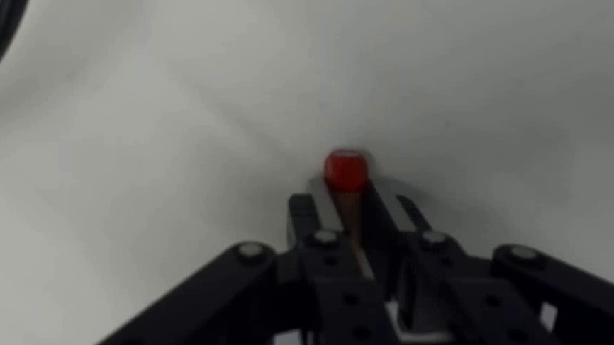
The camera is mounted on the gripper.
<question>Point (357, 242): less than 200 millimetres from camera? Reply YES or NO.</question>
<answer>YES</answer>
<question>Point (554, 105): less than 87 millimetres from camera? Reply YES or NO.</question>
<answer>NO</answer>
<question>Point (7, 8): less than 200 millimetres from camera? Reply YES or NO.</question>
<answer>YES</answer>
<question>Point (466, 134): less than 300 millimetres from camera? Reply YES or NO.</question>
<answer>YES</answer>
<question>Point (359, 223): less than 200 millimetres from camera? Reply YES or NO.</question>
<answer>YES</answer>
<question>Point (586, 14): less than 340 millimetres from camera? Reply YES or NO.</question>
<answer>YES</answer>
